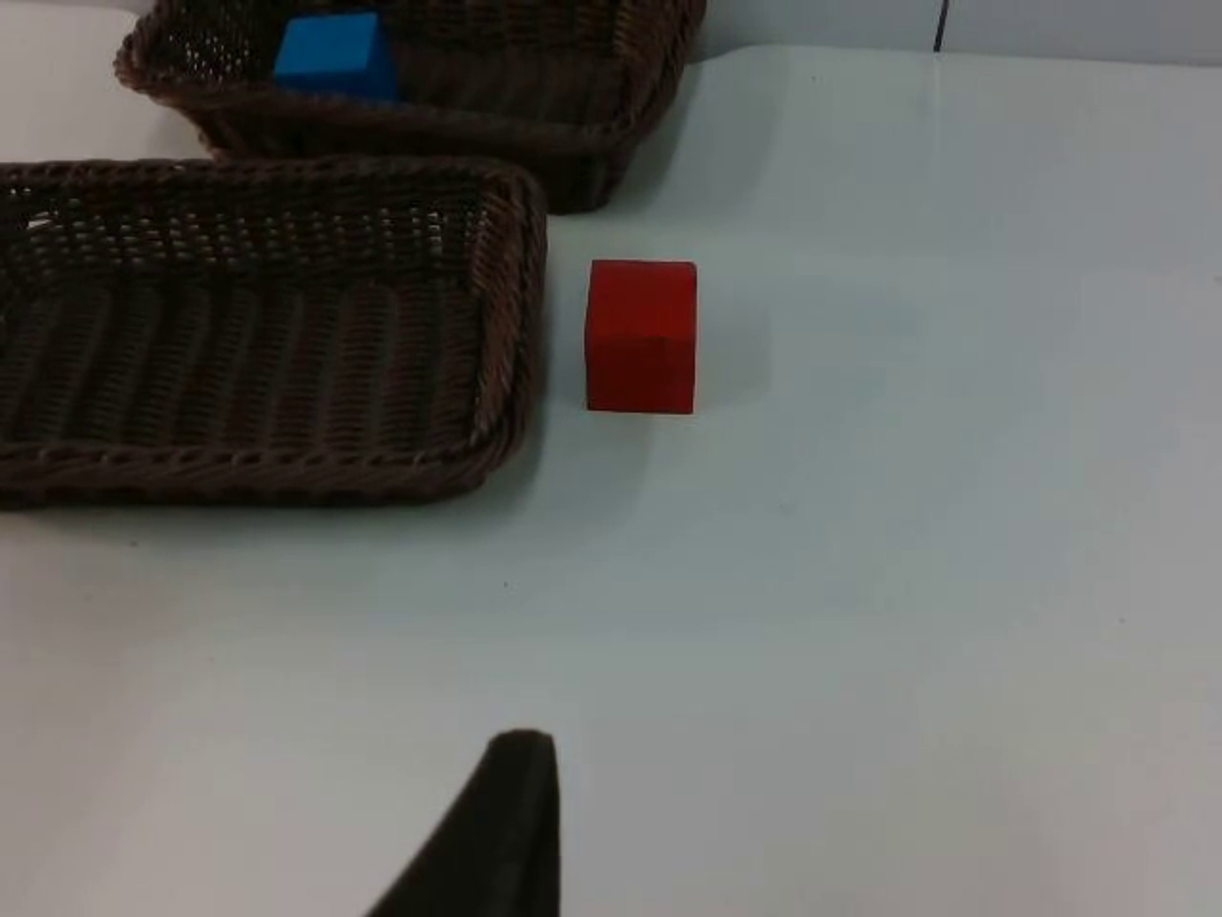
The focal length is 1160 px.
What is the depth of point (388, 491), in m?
0.468
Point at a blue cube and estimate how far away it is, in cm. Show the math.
Location: (337, 52)
Edges: (279, 56), (390, 56)
Apparent size = 390 - 279 = 111 px
Real size ~ 5.7 cm
Distance from the camera = focal length * real size / apparent size = 1160 * 5.7 / 111 = 59.6 cm
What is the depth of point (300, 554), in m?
0.478
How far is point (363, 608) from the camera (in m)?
0.461
